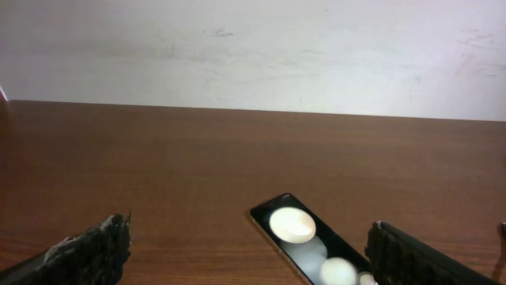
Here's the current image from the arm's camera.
(1) Would moving the gripper 30 centimetres in its pointing direction leave it still before the phone?
Solution: No
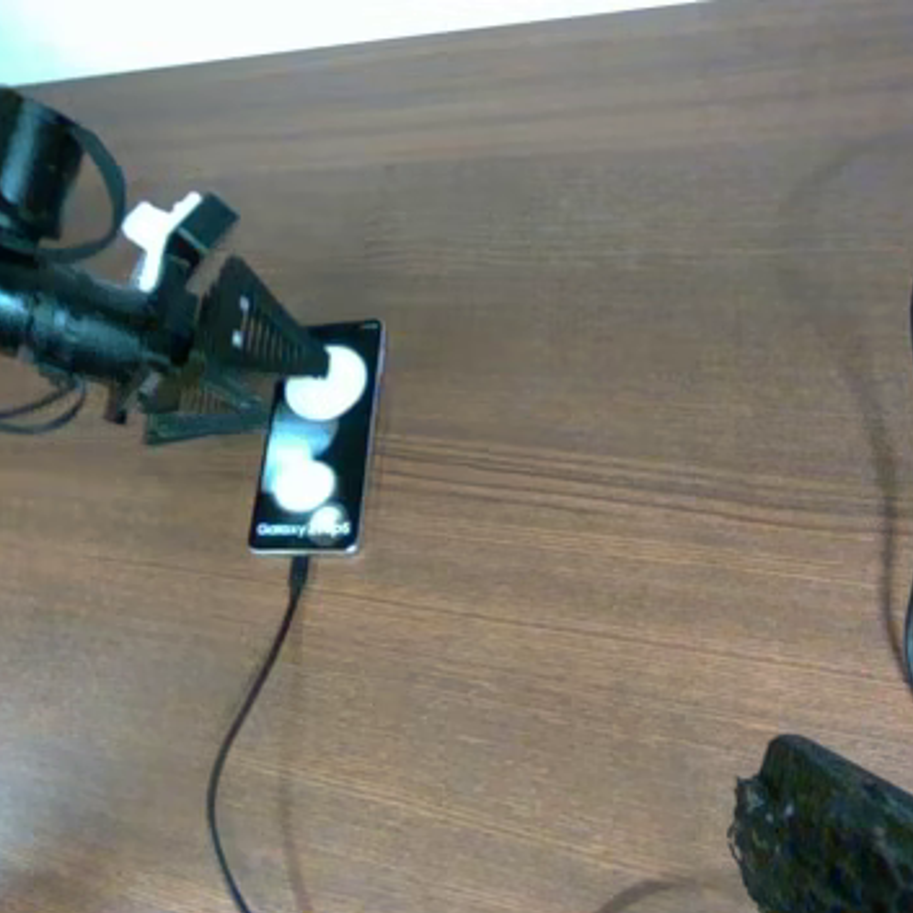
(2) Would moving the gripper 28 centimetres in its pointing direction leave it still before the phone?
Solution: Yes
